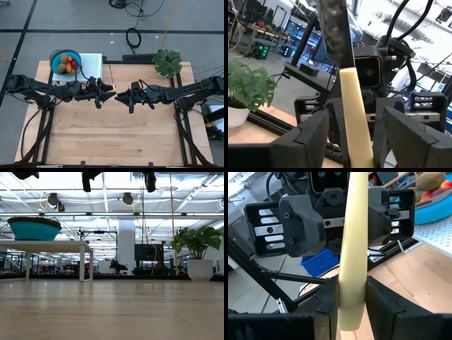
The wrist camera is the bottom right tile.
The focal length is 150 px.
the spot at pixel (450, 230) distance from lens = 34.7cm
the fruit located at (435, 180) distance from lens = 38.3cm
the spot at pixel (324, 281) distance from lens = 60.4cm
